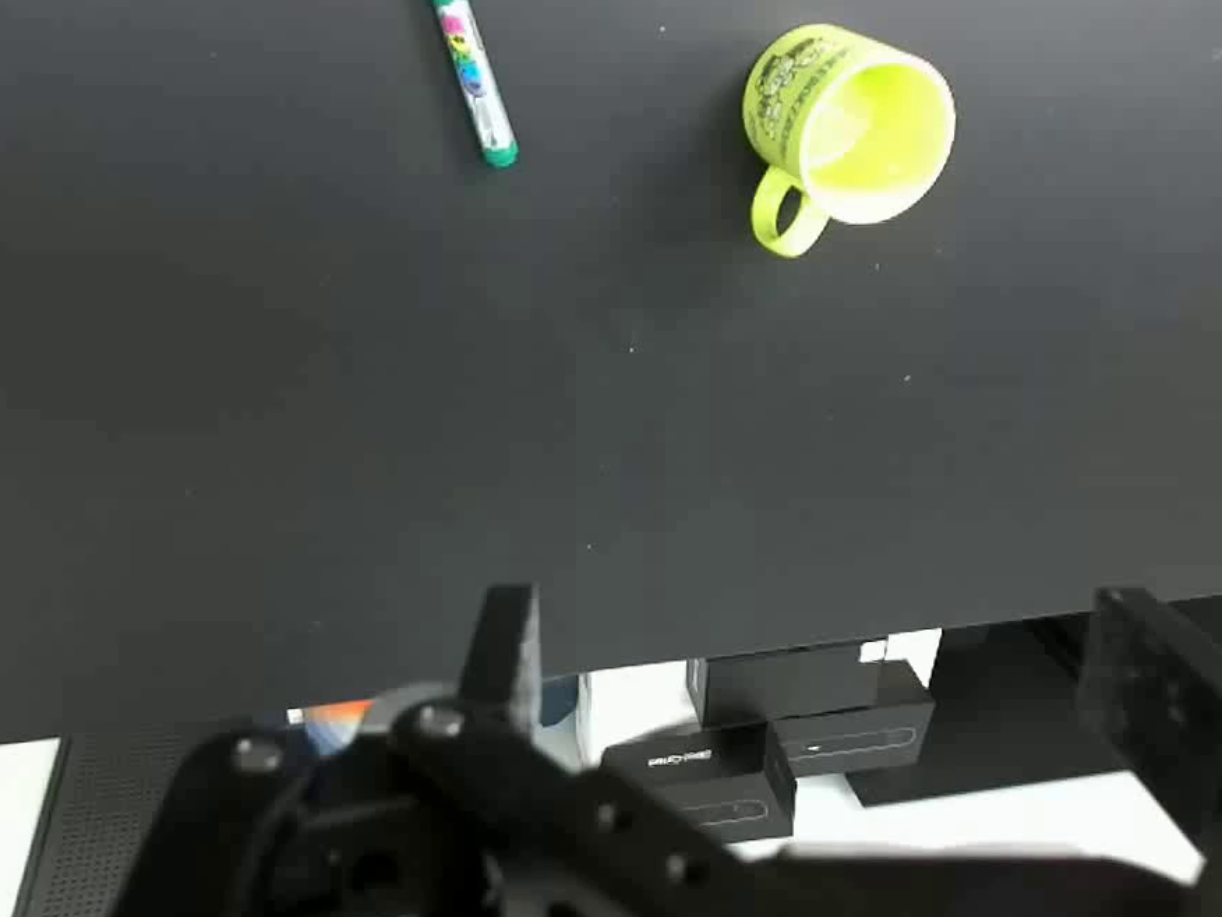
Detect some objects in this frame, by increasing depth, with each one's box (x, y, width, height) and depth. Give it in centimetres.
yellow mug: [744, 24, 212, 233]; 60.3 cm
black box: [685, 642, 195, 84]; 100.2 cm
black box: [601, 723, 193, 119]; 103.5 cm
black box: [771, 662, 164, 115]; 110.1 cm

